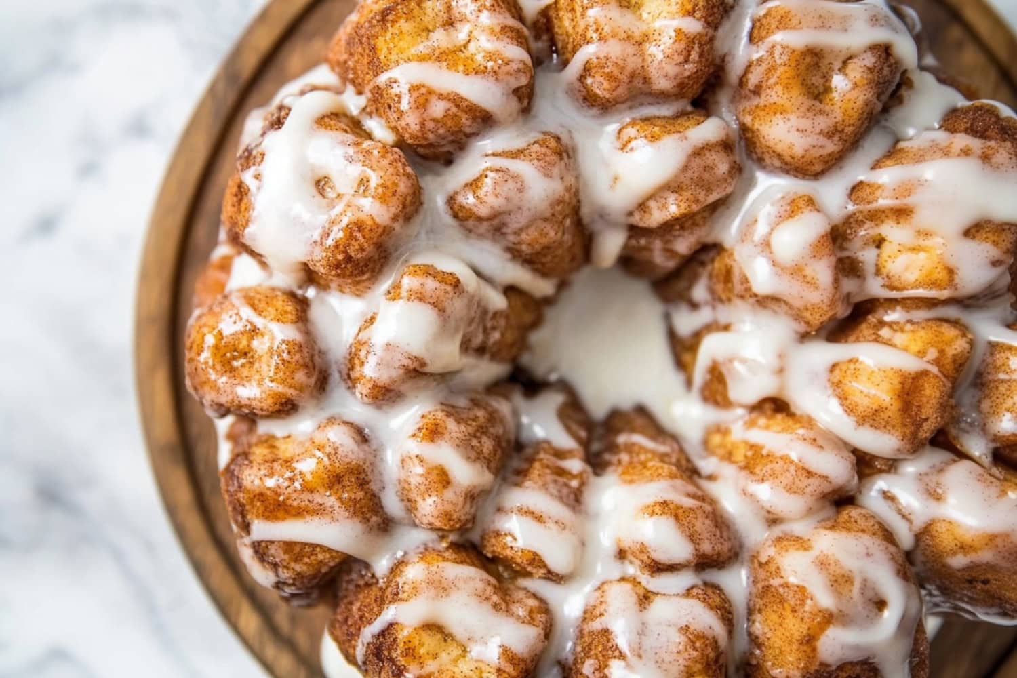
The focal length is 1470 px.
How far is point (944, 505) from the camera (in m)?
0.37
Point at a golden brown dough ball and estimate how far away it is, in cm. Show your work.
Position in the image: (325, 195)
Opposite edges: (260, 136), (388, 260)
Apparent size = √((388 − 260)² + (260 − 136)²) = 178 px
True size ≈ 4.4 cm
Distance from the camera = focal length × true size ÷ apparent size = 1470 × 4.4 ÷ 178 = 36.3 cm
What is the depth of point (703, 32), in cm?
36.0
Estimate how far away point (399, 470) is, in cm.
36.8
